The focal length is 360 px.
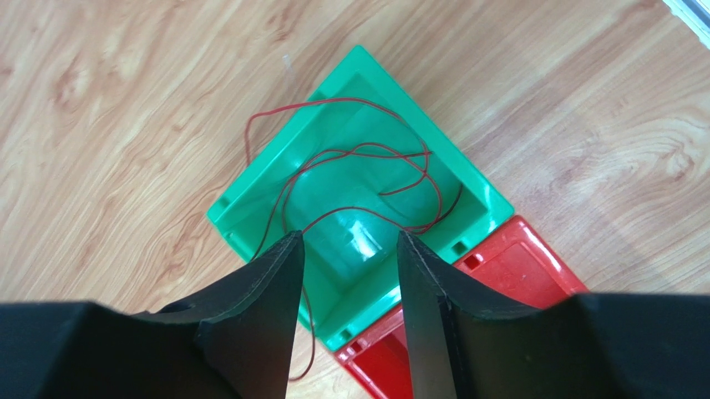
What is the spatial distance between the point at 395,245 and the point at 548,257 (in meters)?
0.12

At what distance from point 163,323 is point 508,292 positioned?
0.19 metres

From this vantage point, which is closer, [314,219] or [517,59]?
[517,59]

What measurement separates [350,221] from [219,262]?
5.29 inches

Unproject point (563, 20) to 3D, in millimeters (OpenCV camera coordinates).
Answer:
(135, -113, 225)

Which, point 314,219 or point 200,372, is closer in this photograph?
point 200,372

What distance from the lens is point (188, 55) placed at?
0.29m

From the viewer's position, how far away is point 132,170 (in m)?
0.33

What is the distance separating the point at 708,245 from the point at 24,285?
0.63m

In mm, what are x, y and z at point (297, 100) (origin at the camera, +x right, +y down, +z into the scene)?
(-41, -77, 279)

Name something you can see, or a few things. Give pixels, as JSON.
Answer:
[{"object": "dark red cable", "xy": [353, 208]}]

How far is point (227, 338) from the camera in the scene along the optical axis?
6.2 cm

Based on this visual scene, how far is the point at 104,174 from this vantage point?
0.34 metres

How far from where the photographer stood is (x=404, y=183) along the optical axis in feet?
0.89

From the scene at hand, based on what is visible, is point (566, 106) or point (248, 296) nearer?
point (248, 296)

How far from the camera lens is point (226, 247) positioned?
324mm

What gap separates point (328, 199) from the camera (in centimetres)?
28.9

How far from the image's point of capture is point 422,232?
272mm
